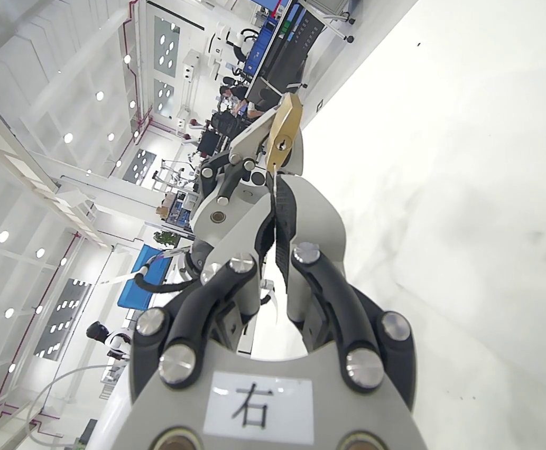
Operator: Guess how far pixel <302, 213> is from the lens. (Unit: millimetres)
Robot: ~101 mm
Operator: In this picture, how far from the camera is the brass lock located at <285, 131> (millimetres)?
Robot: ~154 mm
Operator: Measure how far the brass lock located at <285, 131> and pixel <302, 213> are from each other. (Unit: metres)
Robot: ~0.076 m
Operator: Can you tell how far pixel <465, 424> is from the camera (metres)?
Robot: ~0.168 m
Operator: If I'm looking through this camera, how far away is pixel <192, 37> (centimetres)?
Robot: ~457.0 cm
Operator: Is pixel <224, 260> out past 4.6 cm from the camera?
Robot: Yes
